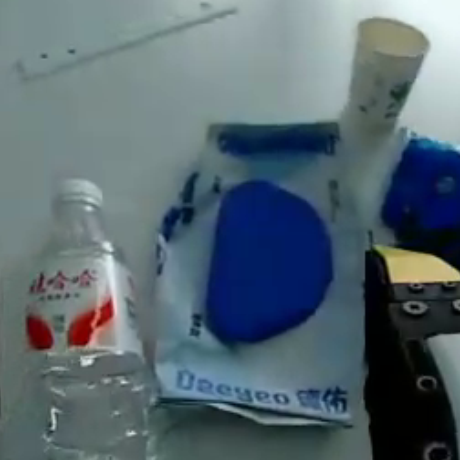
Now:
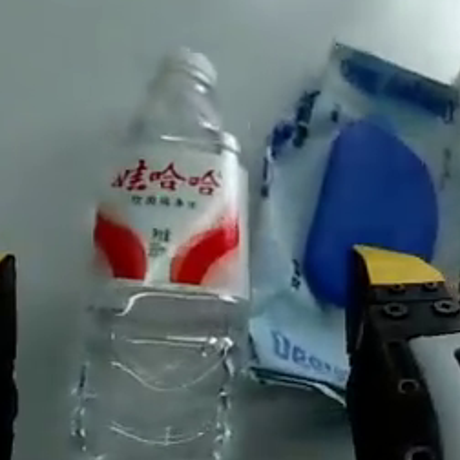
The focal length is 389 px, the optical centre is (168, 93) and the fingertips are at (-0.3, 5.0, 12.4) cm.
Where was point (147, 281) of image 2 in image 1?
[55, 349]
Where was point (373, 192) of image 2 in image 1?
[261, 242]
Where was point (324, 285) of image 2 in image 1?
[228, 329]
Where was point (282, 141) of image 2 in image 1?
[172, 223]
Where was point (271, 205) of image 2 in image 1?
[165, 278]
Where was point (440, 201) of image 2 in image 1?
[332, 231]
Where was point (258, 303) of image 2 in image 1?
[163, 352]
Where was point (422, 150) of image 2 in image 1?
[305, 190]
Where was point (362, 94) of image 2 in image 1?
[241, 159]
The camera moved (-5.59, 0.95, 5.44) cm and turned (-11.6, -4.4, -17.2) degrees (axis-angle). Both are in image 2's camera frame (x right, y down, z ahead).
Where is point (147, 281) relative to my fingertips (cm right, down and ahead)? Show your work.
Same point in image 1: (55, 349)
Lens distortion: too large to triangulate
Depth ~ 9.9 cm
Right of the camera ~ -0.6 cm
Down from the camera ~ 5.2 cm
Offset = (right, down, depth) - fingertips = (-0.6, 5.2, 9.9) - (-0.3, 5.0, 12.4) = (-0.3, 0.2, -2.5) cm
Between the fingers? maybe
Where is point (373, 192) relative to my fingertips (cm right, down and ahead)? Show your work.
Same point in image 1: (261, 242)
Lens distortion: too large to triangulate
Depth ~ 17.6 cm
Right of the camera ~ 10.6 cm
Down from the camera ~ 5.1 cm
Offset = (right, down, depth) - fingertips = (10.6, 5.1, 17.6) - (-0.3, 5.0, 12.4) = (10.9, 0.1, 5.2) cm
Between the fingers? no
